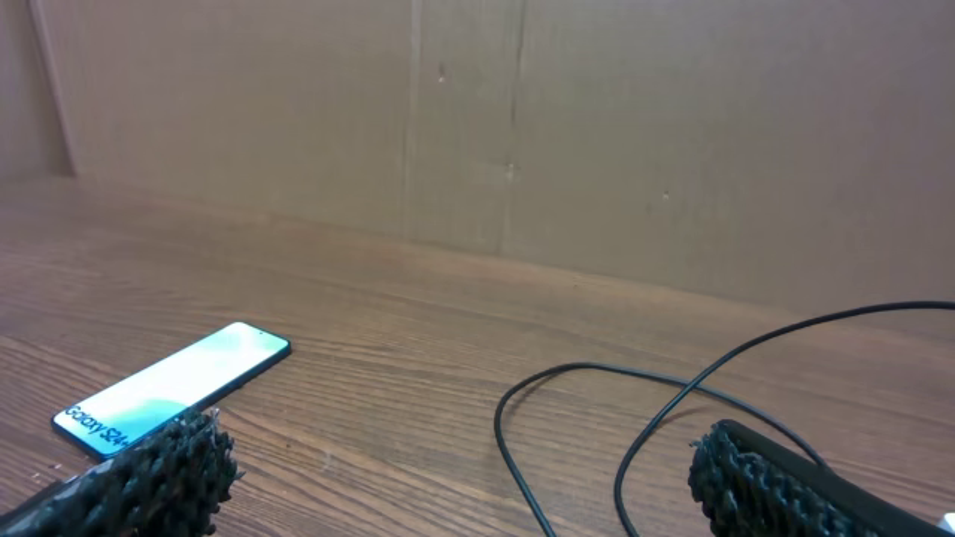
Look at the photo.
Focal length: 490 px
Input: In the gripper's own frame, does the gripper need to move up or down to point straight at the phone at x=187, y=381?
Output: down
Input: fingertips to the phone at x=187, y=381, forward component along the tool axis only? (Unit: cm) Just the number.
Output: 23.9
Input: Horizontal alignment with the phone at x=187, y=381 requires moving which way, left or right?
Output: left
